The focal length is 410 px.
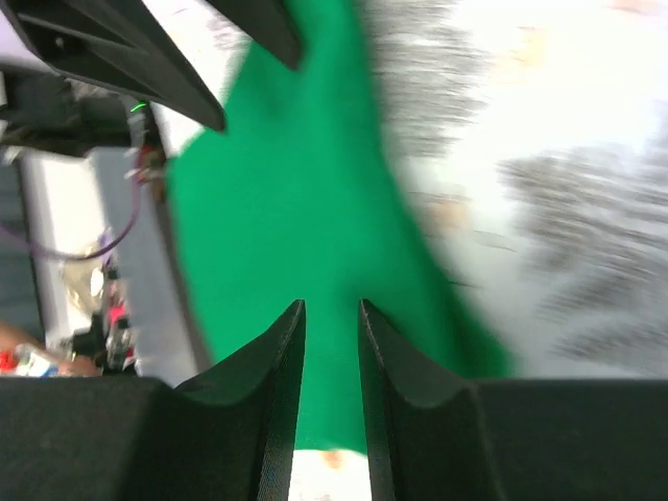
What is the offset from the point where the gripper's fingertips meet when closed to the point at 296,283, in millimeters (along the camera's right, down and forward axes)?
(-16, -6, 42)

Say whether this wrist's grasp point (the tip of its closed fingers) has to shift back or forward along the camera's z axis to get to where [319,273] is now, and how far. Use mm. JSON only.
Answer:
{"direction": "forward", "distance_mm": 29}

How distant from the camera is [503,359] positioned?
0.14m

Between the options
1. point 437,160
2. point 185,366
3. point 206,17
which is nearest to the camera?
point 437,160

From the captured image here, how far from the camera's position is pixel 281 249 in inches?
7.86

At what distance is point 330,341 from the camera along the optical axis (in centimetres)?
17.8

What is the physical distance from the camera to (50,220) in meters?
2.24

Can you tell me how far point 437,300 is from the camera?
0.497ft

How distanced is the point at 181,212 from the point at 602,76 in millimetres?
257

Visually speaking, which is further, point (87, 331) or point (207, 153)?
point (87, 331)

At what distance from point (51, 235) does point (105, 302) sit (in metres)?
1.67

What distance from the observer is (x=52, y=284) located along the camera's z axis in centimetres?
208.0

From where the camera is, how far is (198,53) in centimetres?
34.0

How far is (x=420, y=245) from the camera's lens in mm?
158

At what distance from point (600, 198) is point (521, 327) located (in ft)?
0.16

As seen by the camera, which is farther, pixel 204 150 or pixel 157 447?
pixel 204 150

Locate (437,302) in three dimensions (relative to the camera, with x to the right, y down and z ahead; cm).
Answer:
(3.8, 1.7, 15.1)

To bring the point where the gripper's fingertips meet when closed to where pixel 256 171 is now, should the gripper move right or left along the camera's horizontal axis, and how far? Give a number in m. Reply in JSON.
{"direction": "left", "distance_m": 0.039}

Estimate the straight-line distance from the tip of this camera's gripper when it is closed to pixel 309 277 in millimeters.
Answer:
37

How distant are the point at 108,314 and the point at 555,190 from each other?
99.5cm

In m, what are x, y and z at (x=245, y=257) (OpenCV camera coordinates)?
(-0.049, 0.001, 0.229)

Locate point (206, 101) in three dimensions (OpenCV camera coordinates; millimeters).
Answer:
(-48, -57, 152)

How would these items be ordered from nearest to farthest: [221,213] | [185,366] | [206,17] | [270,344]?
[270,344] < [221,213] < [206,17] < [185,366]

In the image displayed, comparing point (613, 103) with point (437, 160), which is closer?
point (613, 103)

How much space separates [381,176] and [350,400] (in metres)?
0.09

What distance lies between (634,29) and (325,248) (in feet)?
0.39

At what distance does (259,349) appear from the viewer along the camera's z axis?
3.83 inches
